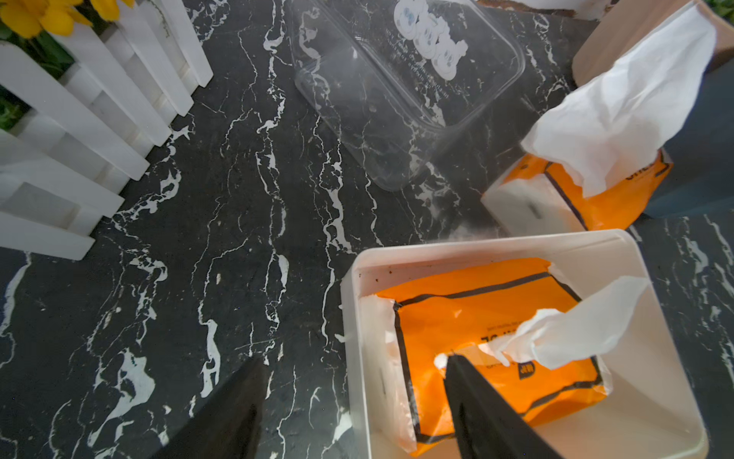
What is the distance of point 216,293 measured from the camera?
0.215m

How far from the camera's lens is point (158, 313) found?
0.204 meters

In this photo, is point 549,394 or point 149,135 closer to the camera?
point 549,394

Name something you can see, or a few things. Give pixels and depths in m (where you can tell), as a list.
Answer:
- orange plastic tissue pack (476, 314): 0.167 m
- white rectangular box (476, 247)
- tissue box (349, 318)

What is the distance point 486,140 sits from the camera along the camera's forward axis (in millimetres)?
307

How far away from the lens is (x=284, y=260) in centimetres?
23.1

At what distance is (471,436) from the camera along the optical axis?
7.3 centimetres

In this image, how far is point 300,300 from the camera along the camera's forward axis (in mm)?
224

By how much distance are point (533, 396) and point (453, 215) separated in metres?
0.157

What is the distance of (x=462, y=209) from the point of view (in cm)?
27.7

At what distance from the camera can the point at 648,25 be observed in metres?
0.266

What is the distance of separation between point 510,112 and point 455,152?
104mm

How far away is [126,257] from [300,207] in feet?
0.477

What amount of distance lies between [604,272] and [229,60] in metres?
0.395

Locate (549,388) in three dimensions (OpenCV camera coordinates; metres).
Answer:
(0.123, 0.099, 0.165)

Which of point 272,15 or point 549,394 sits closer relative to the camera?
point 549,394

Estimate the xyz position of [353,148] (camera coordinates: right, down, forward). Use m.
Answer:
(-0.006, -0.076, 0.273)

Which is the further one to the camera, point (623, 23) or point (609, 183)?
point (623, 23)
